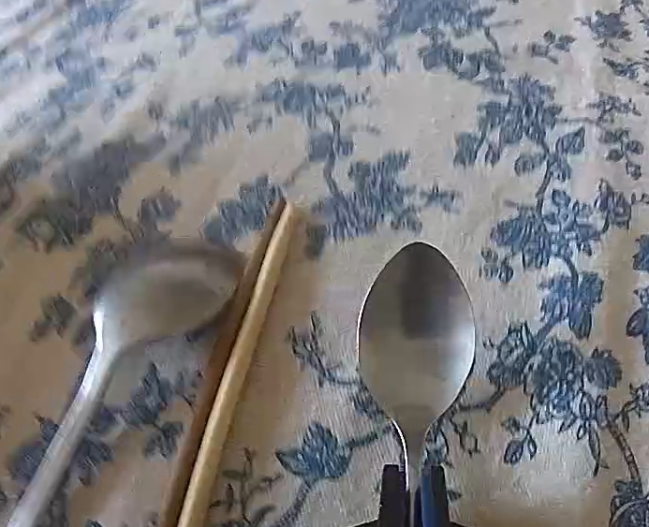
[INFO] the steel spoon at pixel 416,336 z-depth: 13.8 cm
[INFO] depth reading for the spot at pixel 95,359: 16.5 cm
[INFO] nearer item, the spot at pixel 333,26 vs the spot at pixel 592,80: the spot at pixel 592,80
